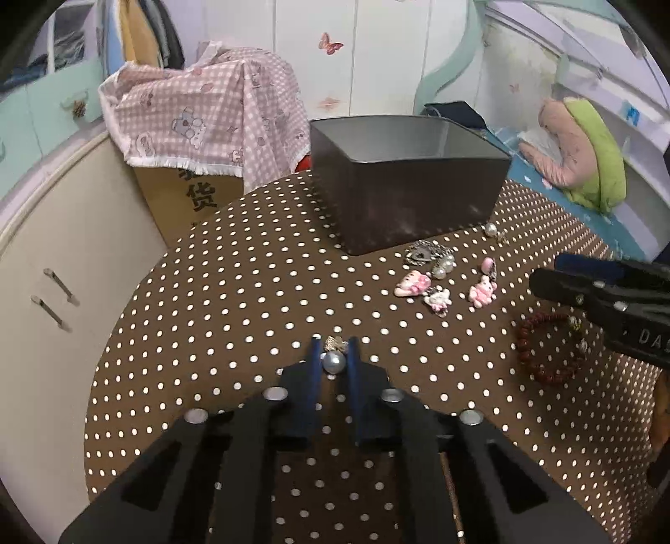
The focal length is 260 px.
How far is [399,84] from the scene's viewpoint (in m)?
1.101

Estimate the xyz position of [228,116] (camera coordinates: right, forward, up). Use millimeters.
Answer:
(-268, 508, 407)

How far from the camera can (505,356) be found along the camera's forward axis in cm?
12.5

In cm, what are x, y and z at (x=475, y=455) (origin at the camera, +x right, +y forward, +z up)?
(3.6, 4.8, -4.5)

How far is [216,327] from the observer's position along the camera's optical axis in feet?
0.451

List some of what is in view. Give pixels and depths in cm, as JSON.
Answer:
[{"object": "small round white pearl earring", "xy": [334, 362], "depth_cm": 11.9}, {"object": "brown polka-dot tablecloth", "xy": [235, 293], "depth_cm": 15.3}]

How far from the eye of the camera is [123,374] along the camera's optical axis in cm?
11.2

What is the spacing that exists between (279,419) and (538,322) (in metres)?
0.171

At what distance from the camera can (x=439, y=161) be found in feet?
0.440

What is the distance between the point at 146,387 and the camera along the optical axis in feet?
0.359

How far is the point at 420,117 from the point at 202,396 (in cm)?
27.2

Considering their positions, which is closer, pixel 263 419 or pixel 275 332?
pixel 263 419

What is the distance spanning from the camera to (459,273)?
0.165 metres

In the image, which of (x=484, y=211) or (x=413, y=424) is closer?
(x=413, y=424)

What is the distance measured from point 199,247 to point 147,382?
10.8 centimetres

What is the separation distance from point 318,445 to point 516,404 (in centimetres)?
10.8

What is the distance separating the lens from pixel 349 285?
15.9cm

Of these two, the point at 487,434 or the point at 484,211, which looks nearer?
the point at 487,434
